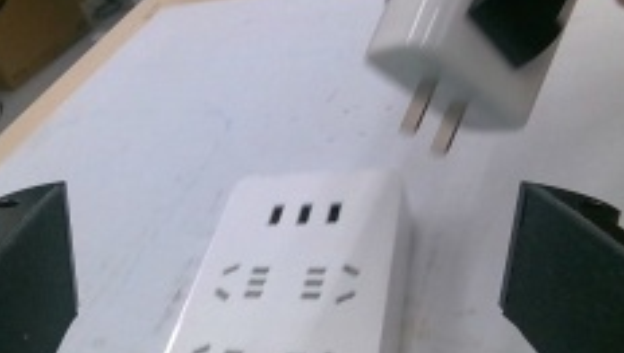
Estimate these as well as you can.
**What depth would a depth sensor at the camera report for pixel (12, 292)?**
0.076 m

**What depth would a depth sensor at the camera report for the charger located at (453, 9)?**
0.157 m

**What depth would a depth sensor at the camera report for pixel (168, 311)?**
0.285 m

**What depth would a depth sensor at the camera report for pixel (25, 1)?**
2.432 m

